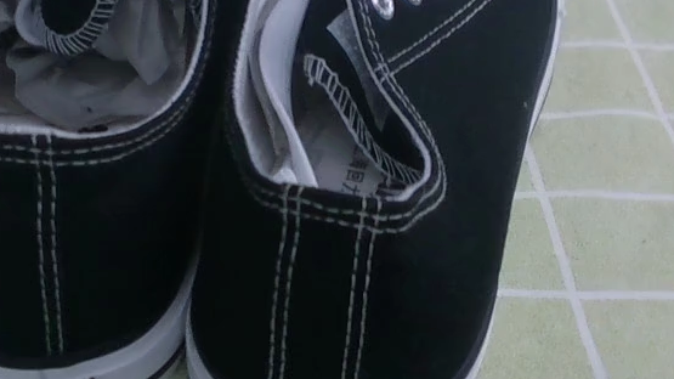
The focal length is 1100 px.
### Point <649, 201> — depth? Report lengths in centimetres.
33.6cm.

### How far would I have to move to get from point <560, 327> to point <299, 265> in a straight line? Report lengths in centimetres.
Somewhere around 11.9cm.

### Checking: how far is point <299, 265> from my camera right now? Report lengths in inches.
The depth is 7.8in.

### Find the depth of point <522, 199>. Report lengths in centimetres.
Maybe 33.3cm.

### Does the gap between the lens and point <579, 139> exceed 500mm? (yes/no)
No.

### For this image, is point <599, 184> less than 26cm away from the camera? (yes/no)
No.

